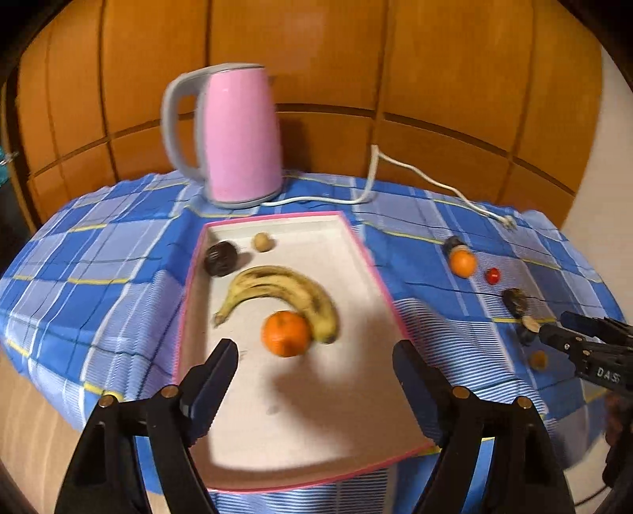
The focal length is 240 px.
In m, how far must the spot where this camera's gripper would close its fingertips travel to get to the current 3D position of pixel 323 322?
0.075

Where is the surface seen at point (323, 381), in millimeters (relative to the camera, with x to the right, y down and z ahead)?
(8, 88, 188)

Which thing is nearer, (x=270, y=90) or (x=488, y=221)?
(x=270, y=90)

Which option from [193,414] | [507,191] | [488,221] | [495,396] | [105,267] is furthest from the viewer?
[507,191]

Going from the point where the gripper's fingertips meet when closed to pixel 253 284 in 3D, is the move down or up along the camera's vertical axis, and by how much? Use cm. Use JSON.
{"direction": "up", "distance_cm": 2.6}

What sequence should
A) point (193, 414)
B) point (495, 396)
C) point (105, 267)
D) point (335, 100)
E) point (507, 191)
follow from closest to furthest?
point (193, 414), point (495, 396), point (105, 267), point (335, 100), point (507, 191)

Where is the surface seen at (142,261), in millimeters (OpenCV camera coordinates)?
(-249, -19, 288)

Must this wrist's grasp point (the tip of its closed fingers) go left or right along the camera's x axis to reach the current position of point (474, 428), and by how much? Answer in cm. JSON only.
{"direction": "right", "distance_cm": 4.9}

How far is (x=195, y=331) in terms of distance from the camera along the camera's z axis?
20.4 cm

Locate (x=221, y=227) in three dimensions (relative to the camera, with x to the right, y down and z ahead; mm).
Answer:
(-126, -64, 309)

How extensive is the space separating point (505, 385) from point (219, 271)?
0.316 metres

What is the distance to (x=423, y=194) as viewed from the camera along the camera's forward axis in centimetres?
47.8

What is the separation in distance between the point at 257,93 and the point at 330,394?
38.9 centimetres

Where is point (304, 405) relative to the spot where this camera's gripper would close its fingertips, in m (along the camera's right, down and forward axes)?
(-0.008, 0.067, 0.041)

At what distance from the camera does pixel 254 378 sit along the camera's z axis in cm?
18.5

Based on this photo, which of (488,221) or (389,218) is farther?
(488,221)

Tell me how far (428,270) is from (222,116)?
365 millimetres

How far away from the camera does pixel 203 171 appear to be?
343 mm

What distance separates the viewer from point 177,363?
15.7 cm

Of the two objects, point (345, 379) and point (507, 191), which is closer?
point (345, 379)

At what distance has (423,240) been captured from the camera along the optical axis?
1.174 ft

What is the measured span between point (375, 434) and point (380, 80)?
57.7 cm

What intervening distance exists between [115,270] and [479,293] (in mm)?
529

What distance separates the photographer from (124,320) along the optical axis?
21.0cm

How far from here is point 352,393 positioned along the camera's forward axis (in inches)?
7.10

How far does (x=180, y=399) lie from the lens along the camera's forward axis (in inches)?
2.57

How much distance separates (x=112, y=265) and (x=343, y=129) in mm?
515
